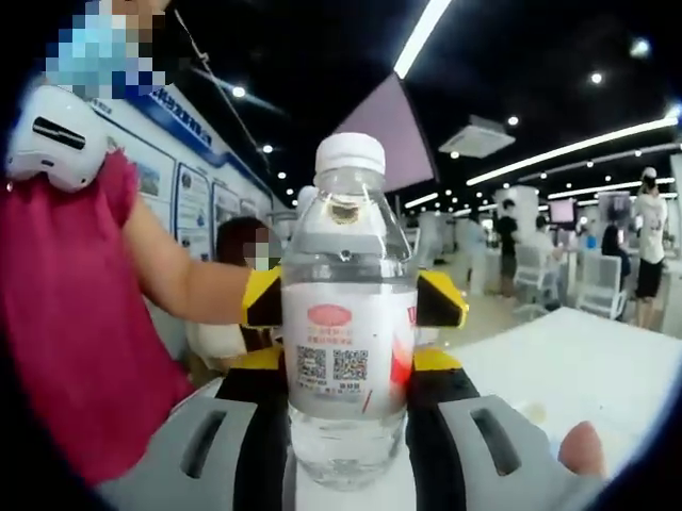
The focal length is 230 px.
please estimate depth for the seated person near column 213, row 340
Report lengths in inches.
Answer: 21.1in
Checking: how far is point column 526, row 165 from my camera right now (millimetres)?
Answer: 3352mm
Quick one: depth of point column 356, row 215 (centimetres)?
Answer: 7.2cm
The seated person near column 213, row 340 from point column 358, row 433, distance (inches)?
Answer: 25.0in
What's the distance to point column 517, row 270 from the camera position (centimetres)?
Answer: 230.7cm
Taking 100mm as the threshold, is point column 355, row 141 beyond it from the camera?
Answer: No
